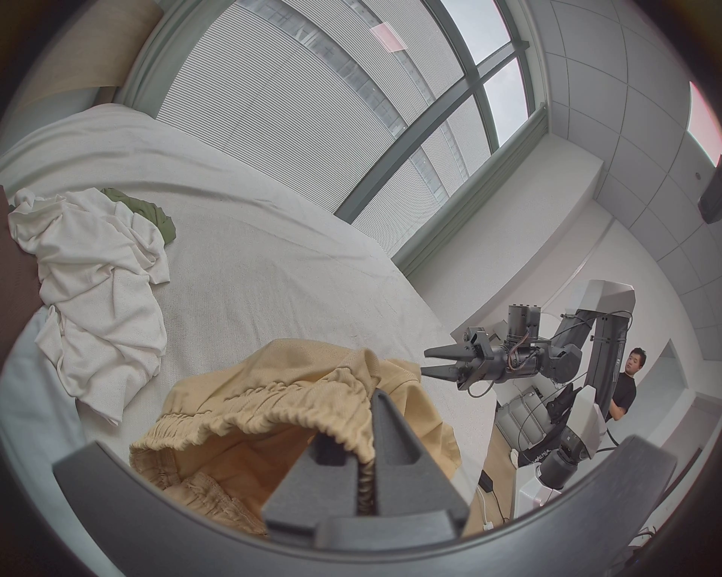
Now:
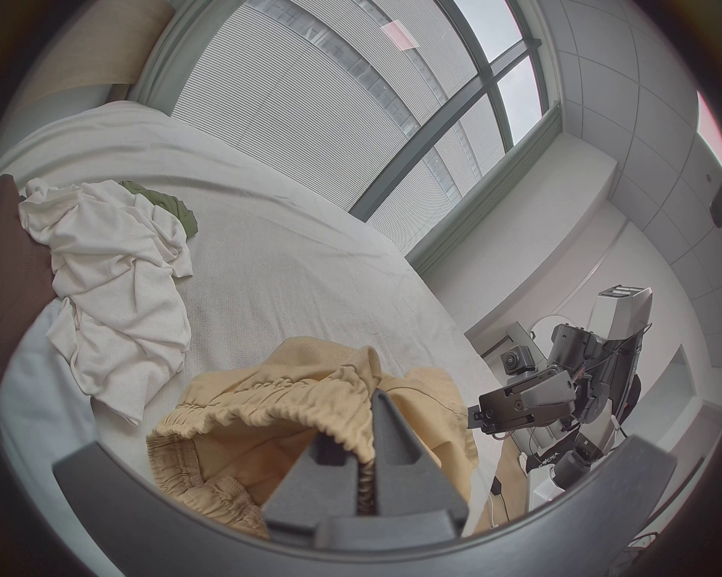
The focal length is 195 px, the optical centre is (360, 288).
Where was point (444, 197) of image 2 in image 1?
[432, 197]
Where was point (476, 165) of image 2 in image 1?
[463, 166]
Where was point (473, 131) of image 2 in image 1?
[460, 132]
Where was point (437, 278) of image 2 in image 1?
[424, 278]
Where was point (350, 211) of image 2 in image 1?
[335, 213]
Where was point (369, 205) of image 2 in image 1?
[355, 206]
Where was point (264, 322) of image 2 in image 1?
[239, 327]
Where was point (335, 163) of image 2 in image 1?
[320, 165]
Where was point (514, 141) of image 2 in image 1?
[499, 142]
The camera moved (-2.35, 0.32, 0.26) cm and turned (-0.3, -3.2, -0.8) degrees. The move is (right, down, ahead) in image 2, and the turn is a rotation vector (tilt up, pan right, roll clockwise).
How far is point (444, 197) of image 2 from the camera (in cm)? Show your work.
Same point in image 1: (432, 197)
Lens distortion: too large to triangulate
Depth ≈ 157.0 cm
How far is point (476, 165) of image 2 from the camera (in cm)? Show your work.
Same point in image 1: (463, 166)
Lens distortion: too large to triangulate
Depth ≈ 142.7 cm
